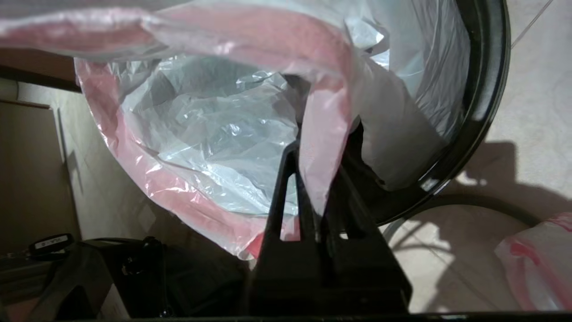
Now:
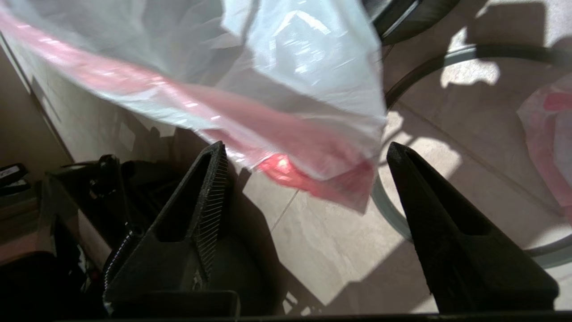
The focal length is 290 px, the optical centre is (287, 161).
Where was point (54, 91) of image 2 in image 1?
[88, 166]
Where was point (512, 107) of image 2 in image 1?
[492, 245]
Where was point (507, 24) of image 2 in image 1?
[482, 184]
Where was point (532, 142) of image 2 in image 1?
[510, 277]
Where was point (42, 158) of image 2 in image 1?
[50, 224]
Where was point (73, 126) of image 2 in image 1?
[94, 199]
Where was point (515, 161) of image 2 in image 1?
[499, 291]
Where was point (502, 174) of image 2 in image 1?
[490, 301]
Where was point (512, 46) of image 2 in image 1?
[487, 200]
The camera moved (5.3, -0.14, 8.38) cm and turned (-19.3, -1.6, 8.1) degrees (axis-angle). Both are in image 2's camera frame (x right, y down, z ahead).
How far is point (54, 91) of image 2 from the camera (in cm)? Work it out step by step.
Same point in image 1: (88, 166)
Lens distortion: small
Without the rotation = (88, 166) rotated by (19.3, 1.6, -8.1) degrees = (89, 95)
Shift in x = 89 - 54 = 35 px
Pixels from centre = 89 - 287 = -198 px
Depth = (focal length * move right - pixels from centre * move ahead) / shift = (290 * 5.3 - (-198) * 8.38) / 35 = (1537 - (-1659.24)) / 35 = 3196.24 / 35 = 91.3 cm
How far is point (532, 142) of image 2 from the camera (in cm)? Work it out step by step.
Same point in image 1: (510, 277)
Lens distortion: small
Without the rotation = (510, 277) rotated by (19.3, 1.6, -8.1) degrees = (517, 144)
Shift in x = 517 - 532 = -15 px
Pixels from centre = 517 - 287 = 230 px
Depth = (focal length * move right - pixels from centre * move ahead) / shift = (290 * 5.3 - 230 * 8.38) / (-15) = (1537 - 1927.4) / (-15) = -390.4 / (-15) = 26.0 cm
